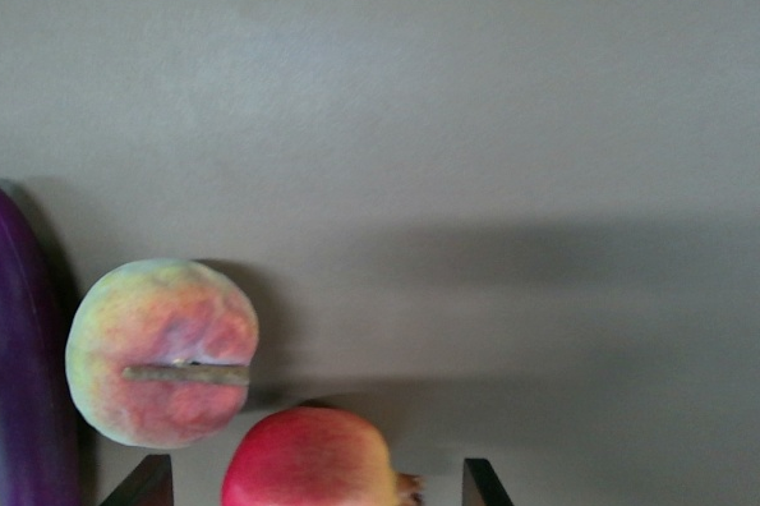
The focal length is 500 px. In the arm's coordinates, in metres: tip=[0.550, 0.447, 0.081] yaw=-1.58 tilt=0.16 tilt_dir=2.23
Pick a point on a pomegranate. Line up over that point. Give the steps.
Pomegranate: pixel (311, 498)
Where the gripper would land: (352, 373)
Offset right in the picture ≈ -0.008 m
Offset up in the picture ≈ -0.025 m
Picture right, in the arm's axes = (cos(yaw), sin(yaw)) = (cos(-1.58), sin(-1.58)) = (-0.009, -1.000)
Picture up, in the arm's axes = (-sin(yaw), cos(yaw)) = (1.000, -0.009)
Move = offset right × picture right + offset up × picture up = -0.008 × (-0.009, -1.000) + (-0.025) × (1.000, -0.009) = (-0.025, 0.008) m
Goal = tip + move = (0.550, 0.447) + (-0.025, 0.008) = (0.525, 0.455) m
Distance to move = √((-0.025)² + 0.008²) = 0.026 m
Lined up before moving (within 0.02 m)? 0.026 ≥ 0.02, so no
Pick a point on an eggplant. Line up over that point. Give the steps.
Eggplant: pixel (7, 352)
Where the gripper would land: (352, 373)
Offset right in the picture ≈ -0.155 m
Offset up in the picture ≈ 0.020 m
Picture right, in the arm's axes = (cos(yaw), sin(yaw)) = (cos(-1.58), sin(-1.58)) = (-0.009, -1.000)
Picture up, in the arm's axes = (-sin(yaw), cos(yaw)) = (1.000, -0.009)
Move = offset right × picture right + offset up × picture up = -0.155 × (-0.009, -1.000) + 0.020 × (1.000, -0.009) = (0.021, 0.155) m
Goal = tip + move = (0.550, 0.447) + (0.021, 0.155) = (0.571, 0.602) m
Distance to move = √(0.021² + 0.155²) = 0.156 m
Lined up before moving (within 0.02 m)? 0.156 ≥ 0.02, so no
